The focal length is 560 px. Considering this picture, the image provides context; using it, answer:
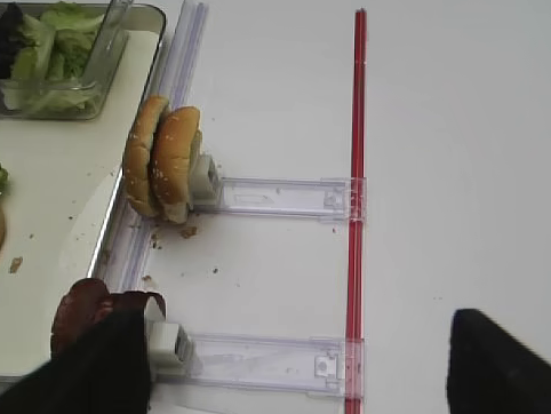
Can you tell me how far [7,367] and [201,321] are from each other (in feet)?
0.429

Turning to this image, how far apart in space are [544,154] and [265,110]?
23.9cm

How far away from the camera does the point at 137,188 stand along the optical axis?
379mm

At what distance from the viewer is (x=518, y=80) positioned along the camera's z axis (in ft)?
1.637

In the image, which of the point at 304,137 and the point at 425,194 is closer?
the point at 425,194

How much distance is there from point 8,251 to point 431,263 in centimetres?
31.8

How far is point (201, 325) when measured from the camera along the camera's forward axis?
1.294 feet

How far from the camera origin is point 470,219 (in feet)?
1.394

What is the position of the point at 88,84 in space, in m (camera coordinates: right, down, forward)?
(-0.157, -0.104, 0.479)

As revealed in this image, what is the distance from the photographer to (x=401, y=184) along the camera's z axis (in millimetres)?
447

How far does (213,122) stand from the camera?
0.496m

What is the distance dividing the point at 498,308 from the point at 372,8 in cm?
33.3

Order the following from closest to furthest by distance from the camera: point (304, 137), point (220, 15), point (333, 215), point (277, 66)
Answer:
point (333, 215) → point (304, 137) → point (277, 66) → point (220, 15)

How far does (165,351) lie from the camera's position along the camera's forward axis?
1.119ft

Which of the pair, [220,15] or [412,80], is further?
[220,15]

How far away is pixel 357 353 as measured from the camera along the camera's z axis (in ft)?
1.230

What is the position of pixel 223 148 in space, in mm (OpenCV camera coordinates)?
(-45, -51, 480)

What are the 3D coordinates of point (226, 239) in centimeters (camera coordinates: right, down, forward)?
(-3.7, 2.5, 43.1)

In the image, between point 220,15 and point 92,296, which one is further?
point 220,15

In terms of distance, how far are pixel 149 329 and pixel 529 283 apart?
263mm

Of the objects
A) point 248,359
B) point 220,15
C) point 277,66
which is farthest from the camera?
point 220,15

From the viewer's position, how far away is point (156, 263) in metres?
0.424

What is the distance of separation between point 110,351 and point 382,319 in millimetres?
310
